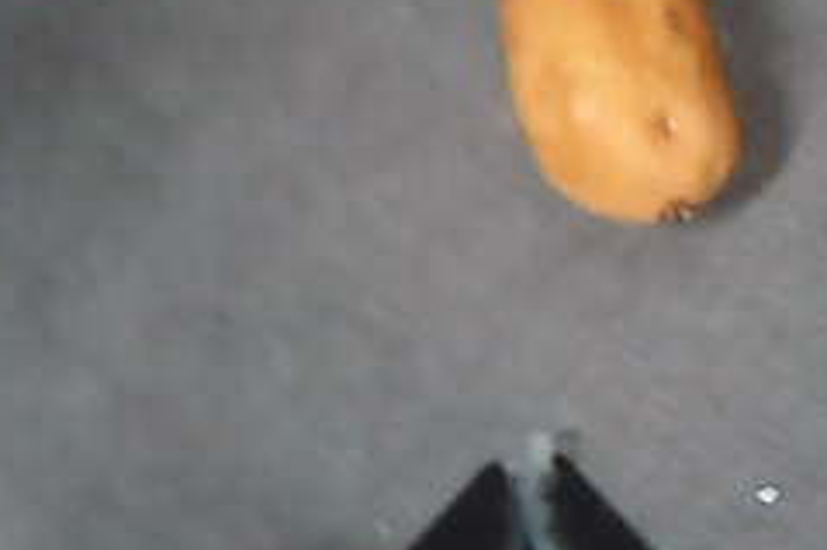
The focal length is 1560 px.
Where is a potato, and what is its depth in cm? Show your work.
Pixel: (617, 77)
Endpoints: (514, 96), (715, 43)
Size in the image = √((715 - 514)² + (96 - 43)²) = 208 px
Physical size ≈ 5.7 cm
Distance from the camera = focal length · physical size / size in the image = 1560 · 5.7 / 208 = 42.8 cm
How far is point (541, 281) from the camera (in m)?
0.455
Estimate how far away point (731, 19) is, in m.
0.477
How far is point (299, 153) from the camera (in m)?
0.487
